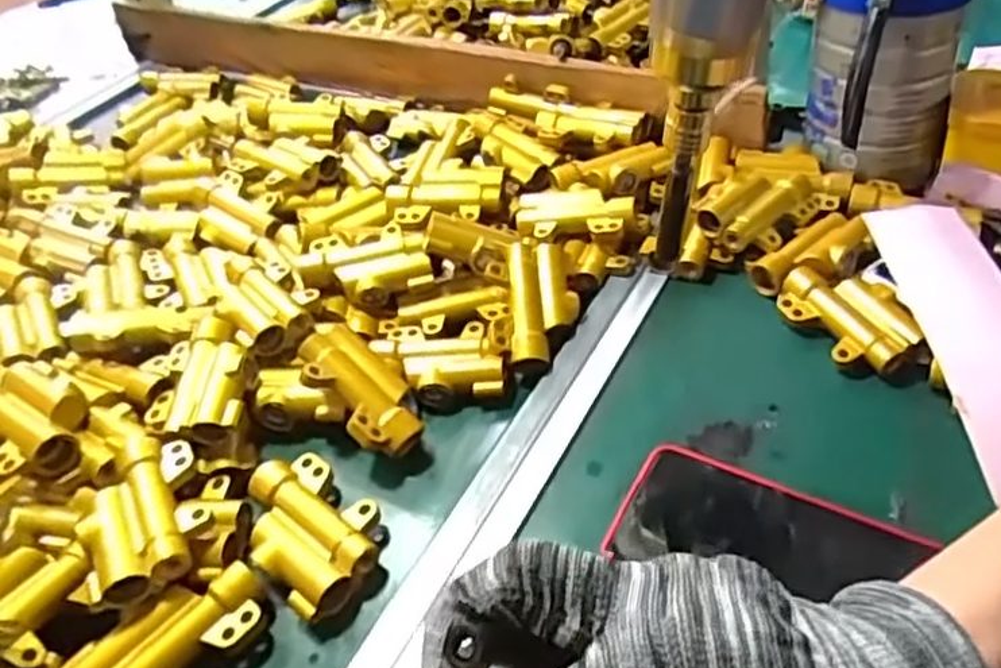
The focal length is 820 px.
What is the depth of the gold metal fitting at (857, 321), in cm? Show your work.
Edges: (776, 307), (920, 331)
Real span ≈ 8.8 cm
Apparent span = sqrt((920 - 776)^2 + (331 - 307)^2) = 146 px
Depth = focal length * real span / apparent span = 820 * 8.8 / 146 = 49.4 cm
